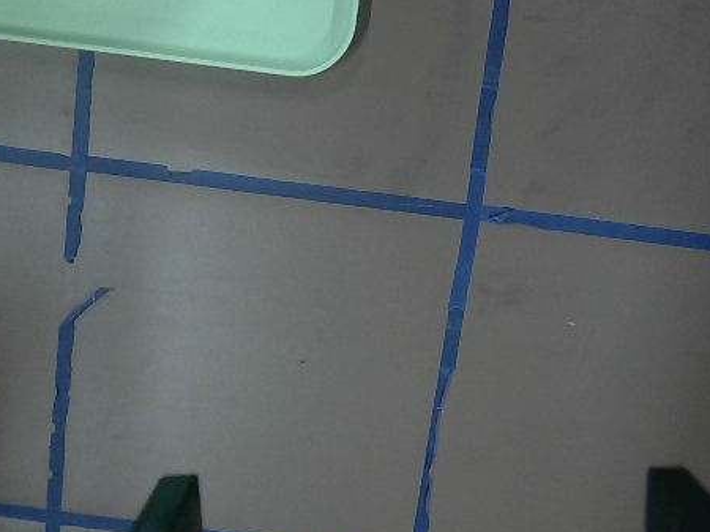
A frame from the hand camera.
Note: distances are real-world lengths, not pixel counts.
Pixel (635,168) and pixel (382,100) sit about 15.9 cm from each other.
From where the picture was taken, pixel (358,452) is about 48.6 cm away.
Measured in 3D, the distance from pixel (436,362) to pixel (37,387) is 25.8 cm.
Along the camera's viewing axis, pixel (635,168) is 44.2 cm out.
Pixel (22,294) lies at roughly 46.8 cm from the camera.
